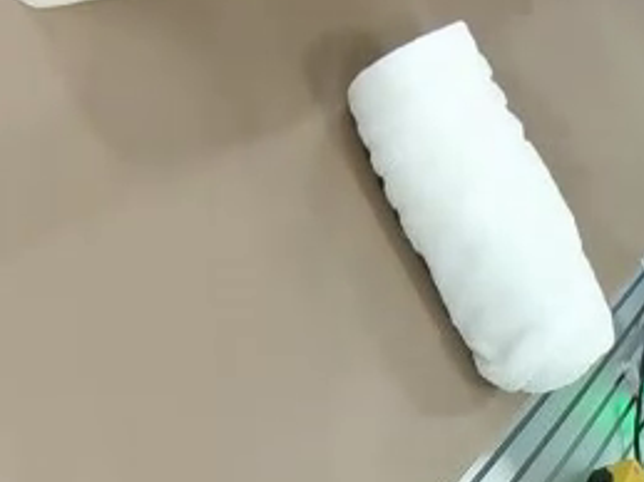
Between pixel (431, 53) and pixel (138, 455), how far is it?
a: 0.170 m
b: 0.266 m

b

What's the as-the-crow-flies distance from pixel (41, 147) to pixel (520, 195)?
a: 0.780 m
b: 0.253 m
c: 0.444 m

b

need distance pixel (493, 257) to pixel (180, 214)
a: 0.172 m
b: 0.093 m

a

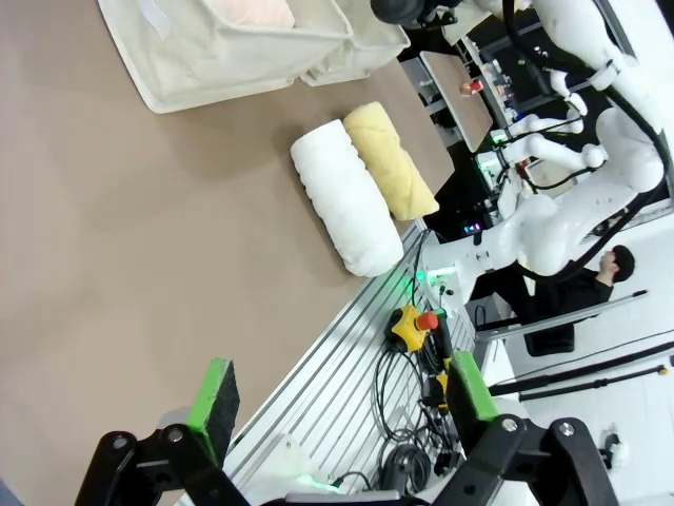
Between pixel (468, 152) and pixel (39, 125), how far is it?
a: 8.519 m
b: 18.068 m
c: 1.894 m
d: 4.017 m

c

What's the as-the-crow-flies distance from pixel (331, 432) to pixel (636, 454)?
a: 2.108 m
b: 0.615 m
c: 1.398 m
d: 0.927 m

a

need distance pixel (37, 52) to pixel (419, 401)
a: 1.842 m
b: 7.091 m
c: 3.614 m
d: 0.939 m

d

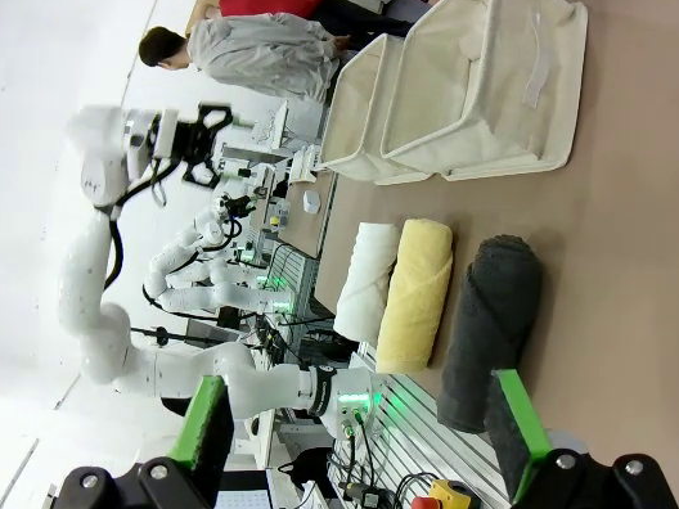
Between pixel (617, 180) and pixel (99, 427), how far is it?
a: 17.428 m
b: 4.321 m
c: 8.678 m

b

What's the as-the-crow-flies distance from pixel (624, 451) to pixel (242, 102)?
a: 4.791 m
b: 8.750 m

a

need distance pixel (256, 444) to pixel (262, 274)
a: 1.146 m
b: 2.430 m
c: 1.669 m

a

